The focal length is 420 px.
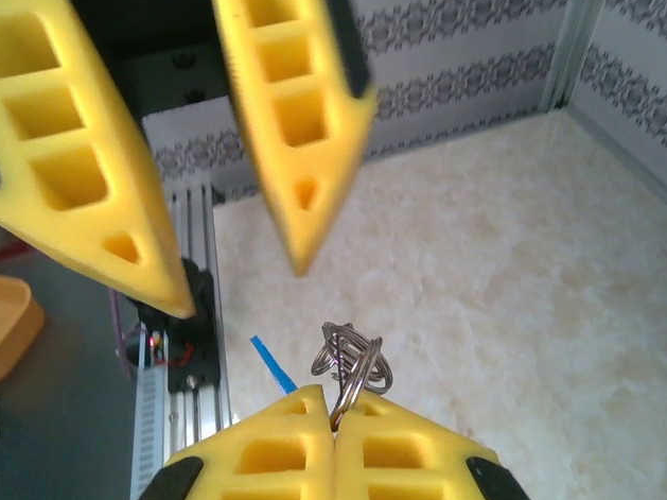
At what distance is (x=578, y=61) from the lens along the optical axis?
0.784 metres

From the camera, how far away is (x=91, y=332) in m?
0.649

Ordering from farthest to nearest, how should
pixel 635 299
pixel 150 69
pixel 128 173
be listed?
pixel 635 299 → pixel 150 69 → pixel 128 173

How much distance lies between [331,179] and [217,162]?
76.4 centimetres

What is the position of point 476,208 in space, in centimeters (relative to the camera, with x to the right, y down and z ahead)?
(23.7, -6.8, 69.1)

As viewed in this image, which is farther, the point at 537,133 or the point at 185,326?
the point at 537,133

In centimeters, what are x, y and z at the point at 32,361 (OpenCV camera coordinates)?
(-46.1, 17.1, 63.1)

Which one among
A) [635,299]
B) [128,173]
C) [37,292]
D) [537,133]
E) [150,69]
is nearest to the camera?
[128,173]

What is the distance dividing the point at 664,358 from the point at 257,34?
617 millimetres

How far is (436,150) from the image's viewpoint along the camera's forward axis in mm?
793

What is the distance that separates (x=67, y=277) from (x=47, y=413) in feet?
0.808

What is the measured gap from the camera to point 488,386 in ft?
1.676

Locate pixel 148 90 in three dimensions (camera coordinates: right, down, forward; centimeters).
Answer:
(-5.6, -4.8, 12.6)

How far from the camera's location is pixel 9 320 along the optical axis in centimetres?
66.3

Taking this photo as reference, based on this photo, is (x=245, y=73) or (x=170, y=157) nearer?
(x=245, y=73)

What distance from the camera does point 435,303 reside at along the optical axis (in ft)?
1.947

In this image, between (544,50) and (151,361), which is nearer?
(151,361)

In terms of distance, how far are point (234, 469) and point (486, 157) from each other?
0.783 m

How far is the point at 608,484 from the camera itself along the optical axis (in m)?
0.431

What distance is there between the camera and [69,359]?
24.59 inches

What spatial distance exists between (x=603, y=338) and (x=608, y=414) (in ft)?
0.323

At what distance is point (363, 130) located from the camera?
85 millimetres

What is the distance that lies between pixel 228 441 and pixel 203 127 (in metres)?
0.742
